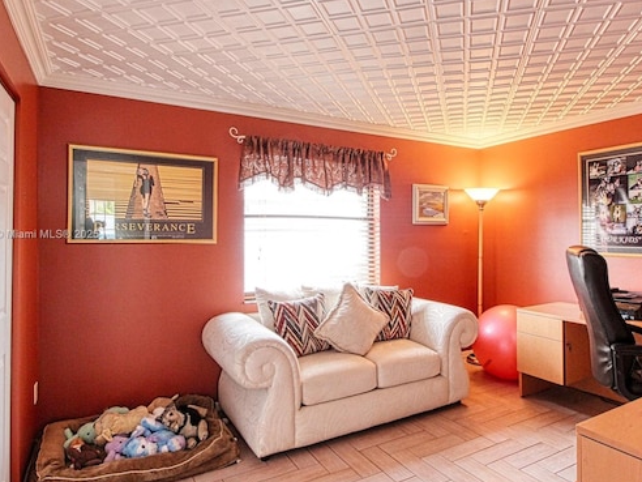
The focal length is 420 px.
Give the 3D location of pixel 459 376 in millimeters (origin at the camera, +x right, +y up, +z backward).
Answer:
(1050, -1020, -3085)

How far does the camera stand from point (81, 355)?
2.89 meters

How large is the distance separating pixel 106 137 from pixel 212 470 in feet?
7.32

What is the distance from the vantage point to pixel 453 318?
3057mm

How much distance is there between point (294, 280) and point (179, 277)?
3.09 ft

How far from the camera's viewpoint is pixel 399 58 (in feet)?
7.87

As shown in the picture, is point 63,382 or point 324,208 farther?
point 324,208

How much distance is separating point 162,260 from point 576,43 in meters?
2.94

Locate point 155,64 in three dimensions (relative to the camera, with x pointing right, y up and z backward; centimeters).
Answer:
(-99, 107, -259)

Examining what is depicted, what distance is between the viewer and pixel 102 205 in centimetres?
293

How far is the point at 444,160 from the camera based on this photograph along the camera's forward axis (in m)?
4.29

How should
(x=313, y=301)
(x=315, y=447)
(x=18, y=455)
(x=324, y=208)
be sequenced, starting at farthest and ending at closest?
(x=324, y=208) → (x=313, y=301) → (x=315, y=447) → (x=18, y=455)

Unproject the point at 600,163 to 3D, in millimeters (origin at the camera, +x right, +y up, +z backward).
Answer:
(2343, 643, -3324)

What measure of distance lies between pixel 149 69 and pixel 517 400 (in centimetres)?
355

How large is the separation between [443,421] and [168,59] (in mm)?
2960

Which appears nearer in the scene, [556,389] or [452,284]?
[556,389]

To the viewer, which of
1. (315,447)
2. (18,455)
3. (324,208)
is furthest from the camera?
(324,208)

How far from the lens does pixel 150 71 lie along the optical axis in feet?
8.83

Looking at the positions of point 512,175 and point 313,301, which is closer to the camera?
point 313,301

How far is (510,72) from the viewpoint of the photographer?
2547 millimetres

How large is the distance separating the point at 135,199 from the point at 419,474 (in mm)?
2536

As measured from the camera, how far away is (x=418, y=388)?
292 centimetres

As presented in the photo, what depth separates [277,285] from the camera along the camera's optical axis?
3492 millimetres
